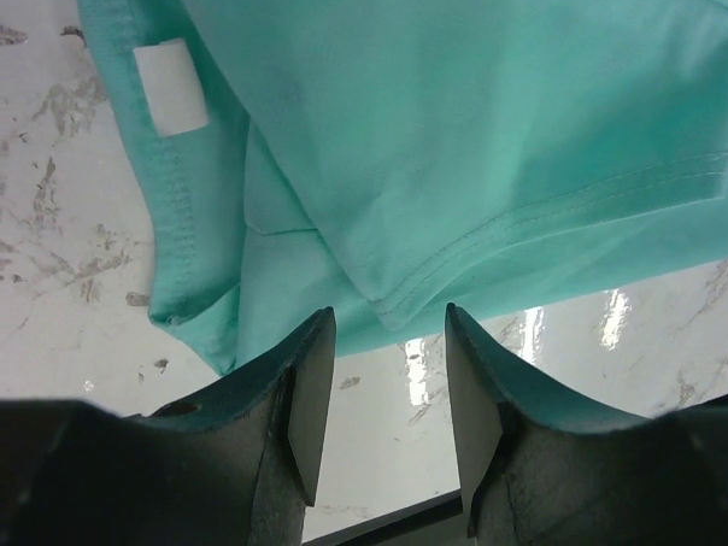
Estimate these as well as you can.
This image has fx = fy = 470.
With 0.1 metres more along my pointing direction, would I still be short of the teal cloth at (494, 141)?
Answer: no
What is the forward (approach-axis) distance from the jaw tips to the small white label at (166, 70)? No need to be exact.
Answer: 0.04 metres
From the wrist camera, does the small white label at (166, 70) show up left or right of the gripper?
Answer: left
To center the gripper on the teal cloth at (494, 141), go left or right?
Answer: right
